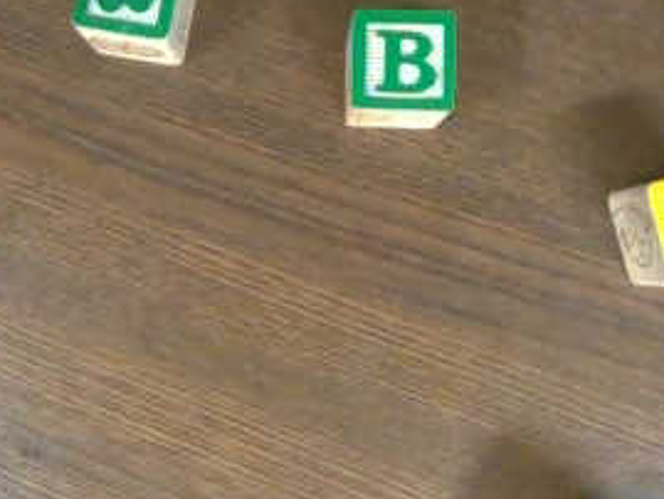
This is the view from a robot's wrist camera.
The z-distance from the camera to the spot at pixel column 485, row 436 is 26 centimetres.
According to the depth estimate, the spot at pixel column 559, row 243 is 26 centimetres from the camera.
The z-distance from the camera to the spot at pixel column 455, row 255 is 26 centimetres.
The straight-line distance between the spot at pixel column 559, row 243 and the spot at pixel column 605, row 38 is 7 centimetres.
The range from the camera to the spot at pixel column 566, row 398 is 26 centimetres.
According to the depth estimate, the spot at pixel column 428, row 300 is 26 centimetres from the camera.
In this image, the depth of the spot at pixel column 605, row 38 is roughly 27 centimetres.
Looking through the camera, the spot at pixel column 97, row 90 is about 26 centimetres away.
